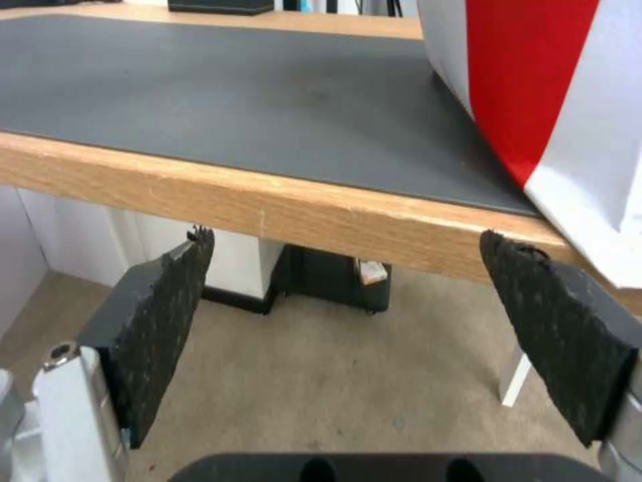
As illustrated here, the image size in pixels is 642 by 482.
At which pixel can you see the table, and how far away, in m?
[281,215], 0.197 m

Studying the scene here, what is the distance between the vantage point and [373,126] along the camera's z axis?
0.258 metres

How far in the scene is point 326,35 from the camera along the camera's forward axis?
20.34 inches

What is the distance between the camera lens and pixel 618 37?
0.407ft

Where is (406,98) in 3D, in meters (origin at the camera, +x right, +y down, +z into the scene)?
(0.081, -0.103, 0.308)

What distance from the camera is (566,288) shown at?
3.50 inches

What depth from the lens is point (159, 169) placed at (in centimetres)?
20.9

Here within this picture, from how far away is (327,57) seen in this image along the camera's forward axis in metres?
0.419

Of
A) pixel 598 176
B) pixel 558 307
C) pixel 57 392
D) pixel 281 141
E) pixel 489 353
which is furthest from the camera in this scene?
pixel 489 353

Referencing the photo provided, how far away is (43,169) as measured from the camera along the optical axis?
0.230m

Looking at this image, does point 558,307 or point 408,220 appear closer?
point 558,307

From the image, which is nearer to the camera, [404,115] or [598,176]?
[598,176]

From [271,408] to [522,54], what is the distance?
3.124ft

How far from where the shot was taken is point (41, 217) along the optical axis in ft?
4.048

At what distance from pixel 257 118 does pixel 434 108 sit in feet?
0.510

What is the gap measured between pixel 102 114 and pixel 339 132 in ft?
0.657

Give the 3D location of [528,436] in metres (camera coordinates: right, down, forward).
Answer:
(0.596, 0.416, 0.928)

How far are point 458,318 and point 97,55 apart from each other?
1.194 metres
